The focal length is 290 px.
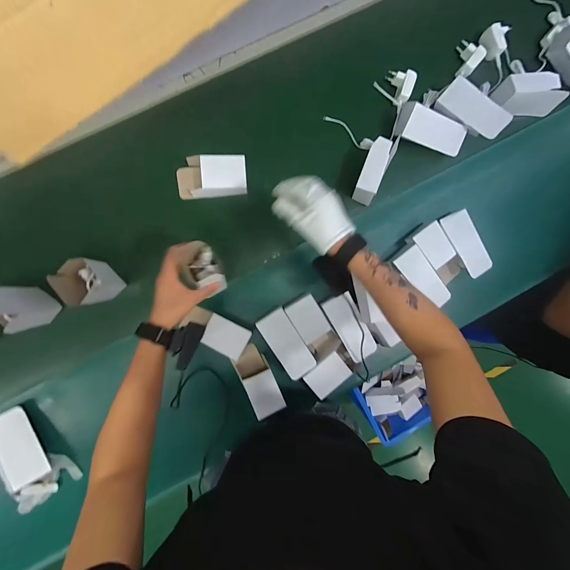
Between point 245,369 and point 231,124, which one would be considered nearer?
point 245,369

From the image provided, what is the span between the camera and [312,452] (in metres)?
0.540

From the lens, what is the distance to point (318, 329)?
23.69 inches

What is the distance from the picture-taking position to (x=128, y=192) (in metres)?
0.678

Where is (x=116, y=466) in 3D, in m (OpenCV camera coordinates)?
(-0.209, 0.226, 0.356)

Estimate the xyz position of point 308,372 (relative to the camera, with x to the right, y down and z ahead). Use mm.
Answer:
(50, 183, 596)

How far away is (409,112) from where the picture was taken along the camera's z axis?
1.946 ft

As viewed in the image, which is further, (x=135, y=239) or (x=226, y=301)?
(x=135, y=239)

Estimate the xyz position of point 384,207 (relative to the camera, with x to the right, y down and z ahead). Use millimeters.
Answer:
(218, -171, 629)

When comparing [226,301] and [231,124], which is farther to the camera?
[231,124]

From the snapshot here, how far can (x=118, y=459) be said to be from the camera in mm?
360

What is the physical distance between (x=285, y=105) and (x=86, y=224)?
54.6 cm

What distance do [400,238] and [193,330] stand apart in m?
0.495

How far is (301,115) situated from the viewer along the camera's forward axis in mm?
709

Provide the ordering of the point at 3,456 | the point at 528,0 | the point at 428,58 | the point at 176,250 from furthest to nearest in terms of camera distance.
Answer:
1. the point at 428,58
2. the point at 528,0
3. the point at 3,456
4. the point at 176,250

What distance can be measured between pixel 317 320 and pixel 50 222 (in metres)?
0.595

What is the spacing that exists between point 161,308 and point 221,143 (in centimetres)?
50.0

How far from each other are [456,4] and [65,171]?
1.045m

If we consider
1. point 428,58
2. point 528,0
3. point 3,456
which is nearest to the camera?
point 3,456

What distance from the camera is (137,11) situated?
0.173 metres

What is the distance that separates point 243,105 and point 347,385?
718 mm

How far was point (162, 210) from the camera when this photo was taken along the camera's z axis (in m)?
0.730

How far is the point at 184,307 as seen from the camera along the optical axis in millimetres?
439
